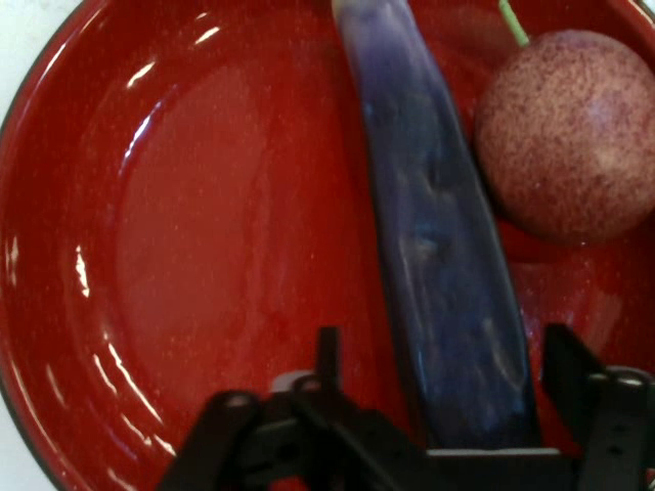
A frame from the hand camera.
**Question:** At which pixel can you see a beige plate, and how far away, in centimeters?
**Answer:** I can't find the beige plate in this picture.

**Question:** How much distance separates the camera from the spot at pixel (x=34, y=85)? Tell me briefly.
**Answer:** About 22.1 cm.

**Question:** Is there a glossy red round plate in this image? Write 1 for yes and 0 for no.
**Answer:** 1

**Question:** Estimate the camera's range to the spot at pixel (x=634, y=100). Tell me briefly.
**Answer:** 17.7 cm.

